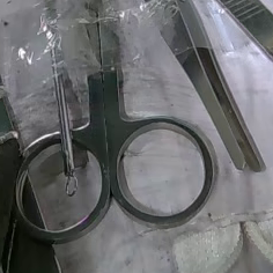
Q: How far is the instruments at pixel (111, 74) from where the picture was taken? Round it.
A: approx. 12 centimetres
Q: Report the point-to-point distance between the surface at (42, 105) and the instruments at pixel (111, 74). Round it.
A: approx. 2 centimetres
Q: depth of the surface at (152, 215)
Round it.
A: approx. 10 centimetres
Q: What distance is the surface at (42, 105) from the camera at? Round it.
A: approx. 12 centimetres
Q: What's the range from the camera to the surface at (49, 227)? Round it.
A: approx. 10 centimetres
Q: I want to know how far the surface at (124, 81) is from the camera. Round it.
A: approx. 12 centimetres
Q: Say how far the surface at (130, 22) is from the surface at (267, 71). Round it.
A: approx. 4 centimetres
Q: how about the surface at (267, 71), is it farther than 24 centimetres from the camera
Yes or no?
A: no
